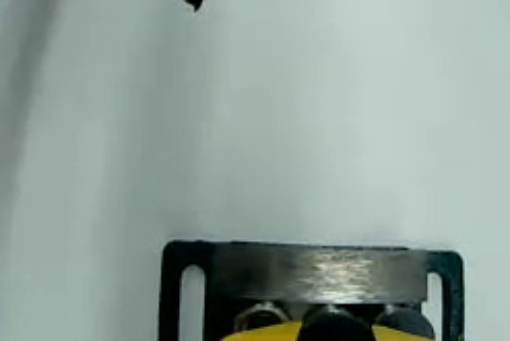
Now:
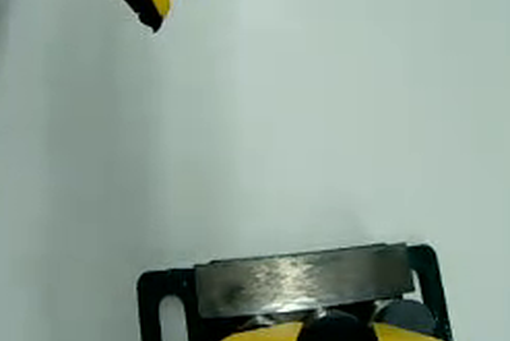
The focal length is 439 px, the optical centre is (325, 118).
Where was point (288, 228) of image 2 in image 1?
[319, 215]
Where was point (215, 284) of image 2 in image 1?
[229, 266]
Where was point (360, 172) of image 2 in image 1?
[400, 169]
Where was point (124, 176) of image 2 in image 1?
[167, 146]
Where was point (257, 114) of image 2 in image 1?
[304, 98]
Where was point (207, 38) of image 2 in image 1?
[264, 16]
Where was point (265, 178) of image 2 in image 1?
[303, 163]
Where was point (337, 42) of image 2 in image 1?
[396, 33]
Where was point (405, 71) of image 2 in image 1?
[462, 70]
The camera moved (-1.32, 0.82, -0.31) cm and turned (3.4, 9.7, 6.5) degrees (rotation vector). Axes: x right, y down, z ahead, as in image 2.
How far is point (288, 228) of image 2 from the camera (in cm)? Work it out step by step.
Match in image 1: (319, 215)
Lens distortion: small
Corrected for the turn = (319, 215) rotated by (-3.4, -9.7, -6.5) degrees = (256, 249)
Disparity in x = 256 - 288 = -32 px
Pixels from centre = 256 - 325 = -69 px
Depth = (focal length * move right - pixels from centre * move ahead) / disparity = (439 * (-1.32) - (-69) * (-0.31)) / (-32) = (-579.48 - 21.39) / (-32) = -600.87 / (-32) = 18.8 cm
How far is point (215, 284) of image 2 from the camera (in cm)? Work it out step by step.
Match in image 1: (229, 266)
Lens distortion: too large to triangulate
Depth ~ 14.0 cm
